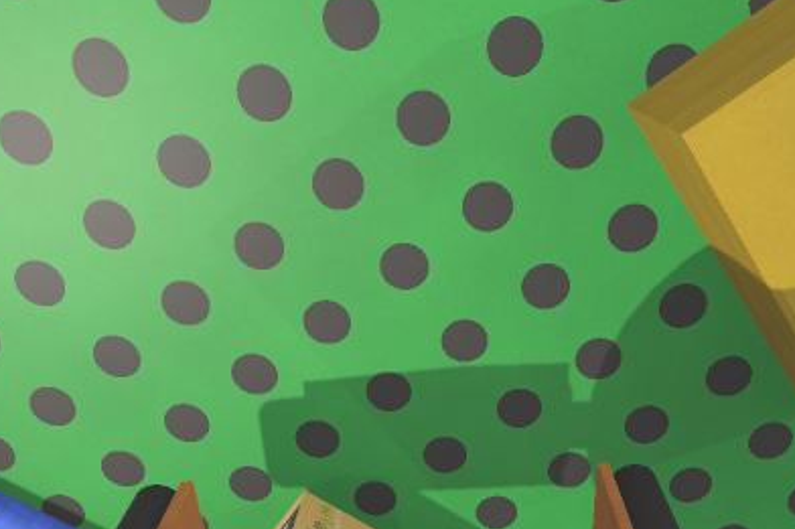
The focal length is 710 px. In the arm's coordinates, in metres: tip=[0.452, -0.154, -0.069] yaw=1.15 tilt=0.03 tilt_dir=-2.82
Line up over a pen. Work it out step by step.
Pen: at (25, 525)
Spot straight below the gripper: (407, 446)
Gap right in the picture ≈ -0.084 m
Gap up in the picture ≈ -0.013 m
Picture right, in the arm's axes = (cos(yaw), sin(yaw)) = (cos(1.15), sin(1.15)) = (0.408, 0.913)
Picture up, in the arm's axes = (-sin(yaw), cos(yaw)) = (-0.913, 0.408)
Move = gap right × picture right + gap up × picture up = -0.084 × (0.408, 0.913) + (-0.013) × (-0.913, 0.408) = (-0.022, -0.082) m
Goal = tip + move = (0.452, -0.154) + (-0.022, -0.082) = (0.430, -0.236) m
Distance to move = √((-0.022)² + (-0.082)²) = 0.085 m
Lined up before the move (within 0.02 m)? 0.085 ≥ 0.02, so no
